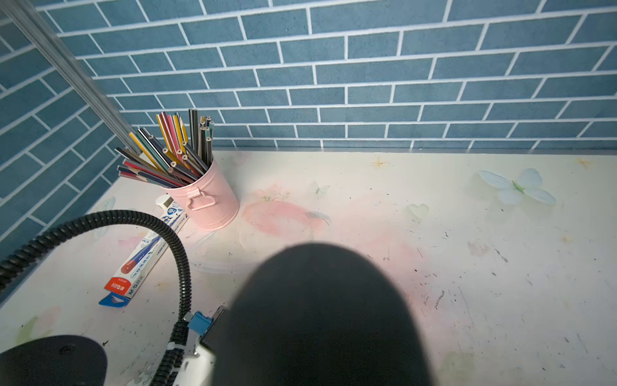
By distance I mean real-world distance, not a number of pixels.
The Euclidean distance from point (458,187) to point (461,296) measures eight inches.
From the look of it, point (461,296) is twelve inches from the camera.
From the look of it, point (397,69) is sixteen inches from the camera.
The z-distance from the camera to point (422,203) is sixteen inches.
As for point (458,187) and point (566,304), the farther away is point (458,187).
The depth of point (248,266) is fifteen inches.
